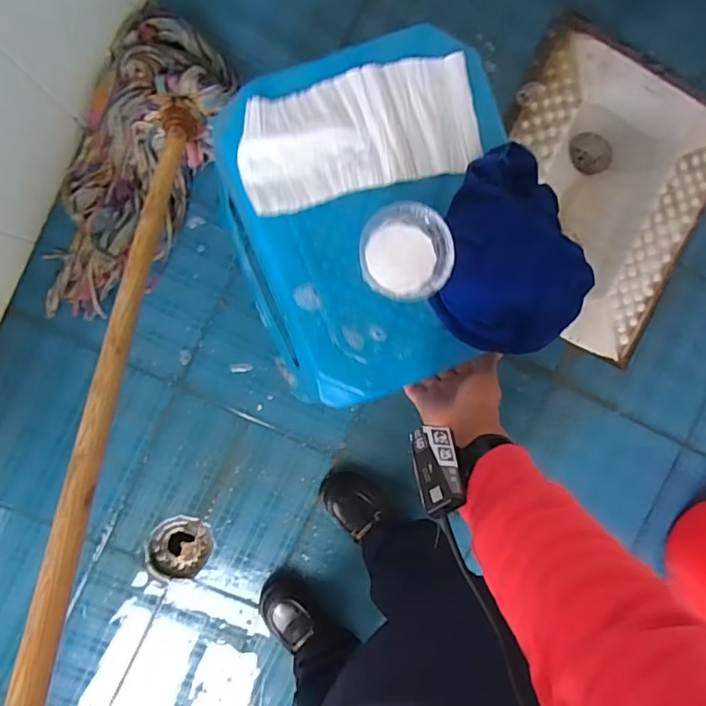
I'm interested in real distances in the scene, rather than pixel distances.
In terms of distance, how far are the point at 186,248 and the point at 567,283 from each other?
64.1cm

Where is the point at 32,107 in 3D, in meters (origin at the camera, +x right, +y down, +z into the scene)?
(-0.444, -0.339, 0.733)

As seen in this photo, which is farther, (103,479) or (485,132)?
(103,479)

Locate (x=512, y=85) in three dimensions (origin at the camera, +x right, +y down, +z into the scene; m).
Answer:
(0.283, -0.476, 0.931)

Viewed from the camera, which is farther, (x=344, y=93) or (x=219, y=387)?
(x=219, y=387)

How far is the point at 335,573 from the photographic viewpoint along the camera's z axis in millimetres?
906

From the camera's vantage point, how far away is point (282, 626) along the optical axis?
879mm

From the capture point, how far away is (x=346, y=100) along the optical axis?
45.2 centimetres

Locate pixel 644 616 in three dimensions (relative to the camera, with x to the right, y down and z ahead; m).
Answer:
(0.159, 0.144, 0.276)

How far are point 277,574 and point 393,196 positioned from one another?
2.374ft

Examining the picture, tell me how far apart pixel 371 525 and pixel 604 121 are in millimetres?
960

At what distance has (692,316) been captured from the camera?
0.97 meters

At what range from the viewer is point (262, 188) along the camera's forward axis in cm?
44.3

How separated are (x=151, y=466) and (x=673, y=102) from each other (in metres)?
1.14

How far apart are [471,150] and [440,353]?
0.19 metres

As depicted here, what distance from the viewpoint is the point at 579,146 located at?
3.576 ft

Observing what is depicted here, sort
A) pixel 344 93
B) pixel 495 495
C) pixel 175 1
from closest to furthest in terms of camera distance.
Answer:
pixel 495 495 → pixel 344 93 → pixel 175 1

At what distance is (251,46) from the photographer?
881 mm

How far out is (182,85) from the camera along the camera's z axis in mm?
764

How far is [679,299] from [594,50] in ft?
1.55

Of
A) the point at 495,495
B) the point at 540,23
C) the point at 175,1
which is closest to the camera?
the point at 495,495

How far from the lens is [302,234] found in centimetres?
46.1

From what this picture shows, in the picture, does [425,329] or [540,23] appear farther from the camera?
[540,23]
